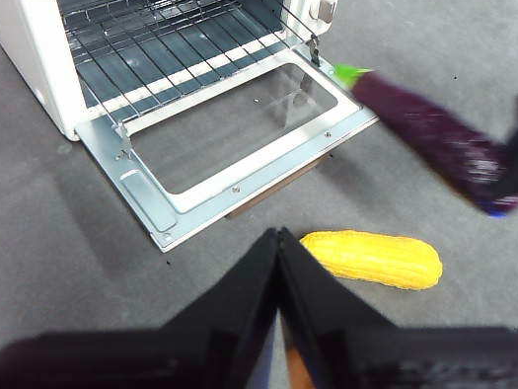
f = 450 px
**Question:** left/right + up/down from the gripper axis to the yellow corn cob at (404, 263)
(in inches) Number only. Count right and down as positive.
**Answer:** 4.4, 6.4

